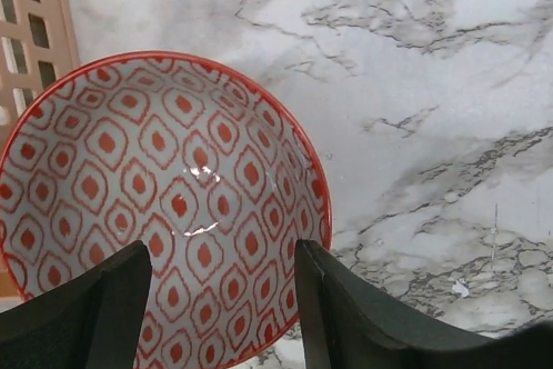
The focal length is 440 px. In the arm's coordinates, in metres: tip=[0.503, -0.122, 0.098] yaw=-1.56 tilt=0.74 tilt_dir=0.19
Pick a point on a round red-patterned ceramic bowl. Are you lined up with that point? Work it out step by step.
Round red-patterned ceramic bowl: pixel (161, 148)
Where the gripper would land, going straight down: (240, 224)
Gap right in the image ≈ -0.034 m
Gap up in the image ≈ 0.033 m
Image right, in the arm's axes = (cos(yaw), sin(yaw)) = (cos(-1.56), sin(-1.56)) = (0.011, -1.000)
Image up, in the arm's axes = (-sin(yaw), cos(yaw)) = (1.000, 0.011)
Move = gap right · image right + gap up · image up = -0.034 · (0.011, -1.000) + 0.033 · (1.000, 0.011) = (0.033, 0.034) m
Goal = tip + move = (0.503, -0.122) + (0.033, 0.034) = (0.536, -0.088) m
Distance to move = √(0.033² + 0.034²) = 0.047 m
Lined up (within 0.02 m)? 0.047 ≥ 0.02, so no
